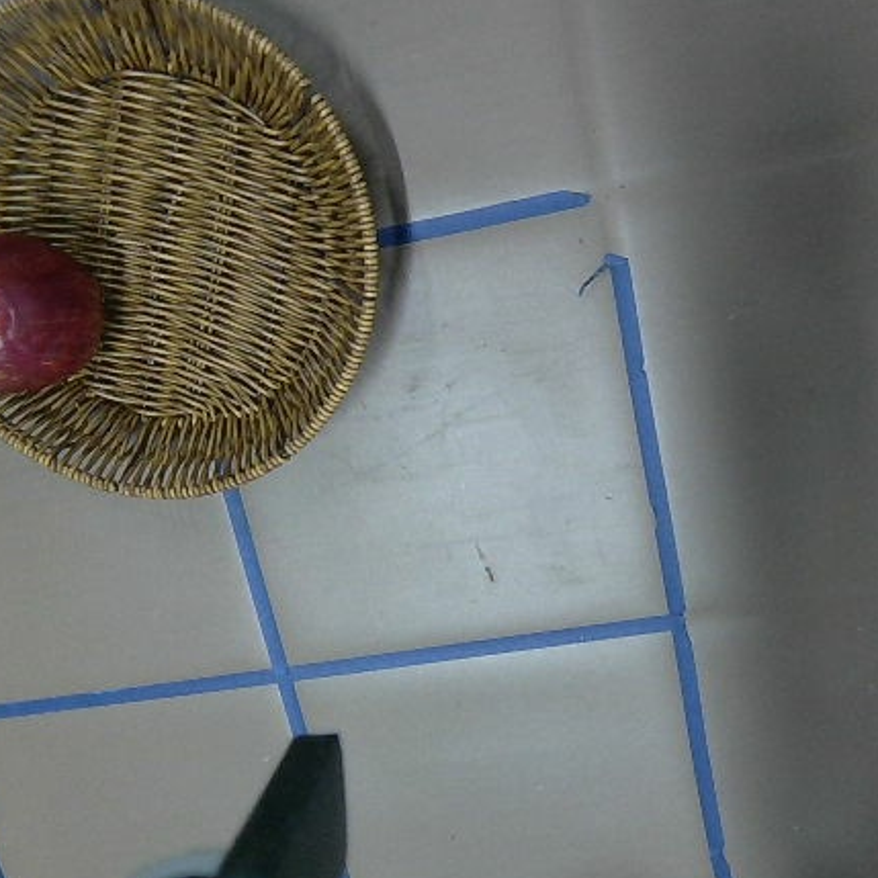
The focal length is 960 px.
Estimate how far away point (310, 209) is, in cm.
48.0
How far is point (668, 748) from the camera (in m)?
0.558
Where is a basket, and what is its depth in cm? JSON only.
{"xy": [117, 121], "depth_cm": 48.0}
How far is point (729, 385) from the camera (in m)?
0.494
